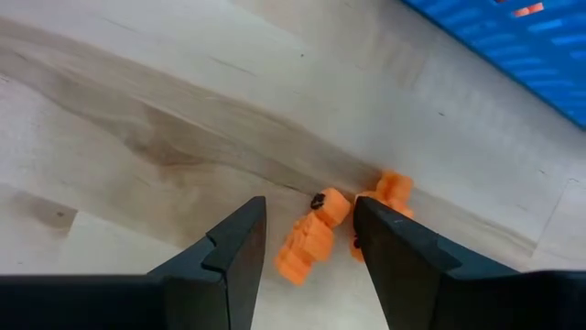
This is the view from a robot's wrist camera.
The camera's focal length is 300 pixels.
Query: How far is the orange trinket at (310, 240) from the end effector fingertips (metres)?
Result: about 0.012 metres
